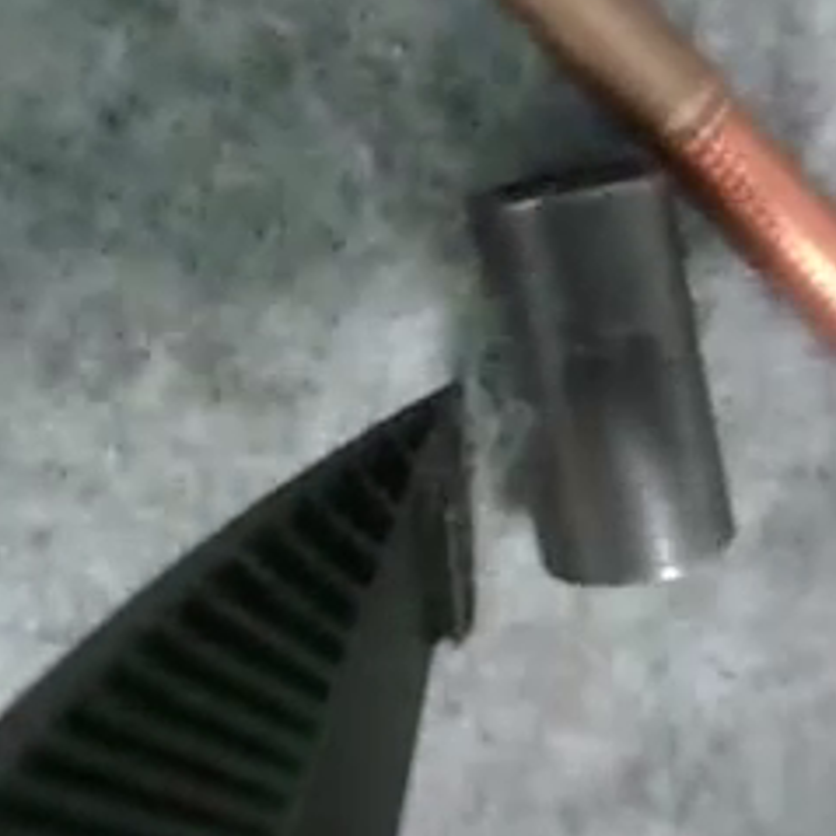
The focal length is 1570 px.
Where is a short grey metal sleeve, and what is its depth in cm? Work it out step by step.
Location: (582, 246)
Opposite edges: (566, 172), (645, 580)
Apparent span = sqrt((645 - 566)^2 + (580 - 172)^2) = 416 px
Physical span: about 3.5 cm
Distance = focal length * physical span / apparent span = 1570 * 3.5 / 416 = 13.2 cm
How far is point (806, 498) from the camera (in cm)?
14.9
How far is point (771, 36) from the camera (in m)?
0.15
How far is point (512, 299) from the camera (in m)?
0.13
